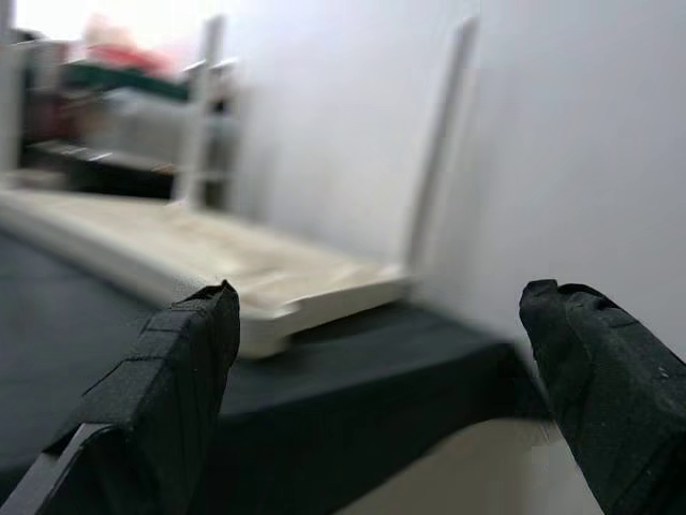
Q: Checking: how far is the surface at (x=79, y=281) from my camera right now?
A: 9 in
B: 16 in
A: B
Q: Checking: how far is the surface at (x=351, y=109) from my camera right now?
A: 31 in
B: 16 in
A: A
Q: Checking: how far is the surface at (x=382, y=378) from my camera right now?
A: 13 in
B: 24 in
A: A
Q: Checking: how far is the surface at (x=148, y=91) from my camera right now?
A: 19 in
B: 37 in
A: B
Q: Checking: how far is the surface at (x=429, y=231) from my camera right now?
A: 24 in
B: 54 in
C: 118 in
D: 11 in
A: A
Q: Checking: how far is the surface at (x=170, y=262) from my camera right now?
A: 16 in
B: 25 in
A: A
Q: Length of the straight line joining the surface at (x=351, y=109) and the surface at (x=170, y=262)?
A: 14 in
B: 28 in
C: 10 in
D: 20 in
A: D
